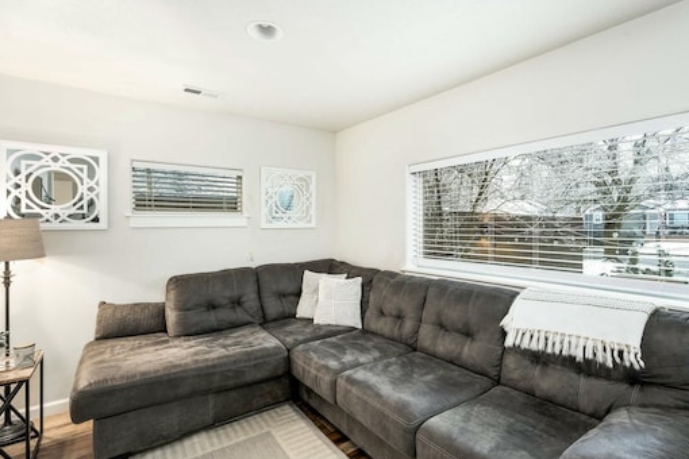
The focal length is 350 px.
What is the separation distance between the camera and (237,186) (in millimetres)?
3514

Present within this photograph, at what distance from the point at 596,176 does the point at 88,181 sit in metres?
3.53

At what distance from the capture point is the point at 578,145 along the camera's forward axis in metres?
2.09

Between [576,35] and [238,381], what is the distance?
295 cm

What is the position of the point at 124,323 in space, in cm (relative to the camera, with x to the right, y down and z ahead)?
(-166, 72, 271)

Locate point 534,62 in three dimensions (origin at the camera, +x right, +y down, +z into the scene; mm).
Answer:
(1222, -1068, 2248)

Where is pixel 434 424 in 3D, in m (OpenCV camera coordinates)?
(0.41, 0.88, 1.56)

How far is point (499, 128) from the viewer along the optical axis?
2.46 meters

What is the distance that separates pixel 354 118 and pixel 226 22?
183 cm

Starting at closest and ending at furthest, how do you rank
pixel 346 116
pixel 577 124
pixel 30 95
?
pixel 577 124 < pixel 30 95 < pixel 346 116

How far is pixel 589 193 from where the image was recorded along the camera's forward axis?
207 cm

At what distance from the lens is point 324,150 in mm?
4075

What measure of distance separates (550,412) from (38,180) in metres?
3.57

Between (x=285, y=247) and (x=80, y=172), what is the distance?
1843mm

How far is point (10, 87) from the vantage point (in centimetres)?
256

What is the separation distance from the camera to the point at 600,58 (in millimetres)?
1951

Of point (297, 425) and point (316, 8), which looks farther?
point (297, 425)

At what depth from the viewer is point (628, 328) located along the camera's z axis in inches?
63.0

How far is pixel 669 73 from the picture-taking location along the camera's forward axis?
5.61 ft

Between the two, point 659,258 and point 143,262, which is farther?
point 143,262

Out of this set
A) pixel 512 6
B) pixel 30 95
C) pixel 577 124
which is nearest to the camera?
pixel 512 6

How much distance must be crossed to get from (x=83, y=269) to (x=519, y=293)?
3.16m

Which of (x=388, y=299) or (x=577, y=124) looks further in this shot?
(x=388, y=299)
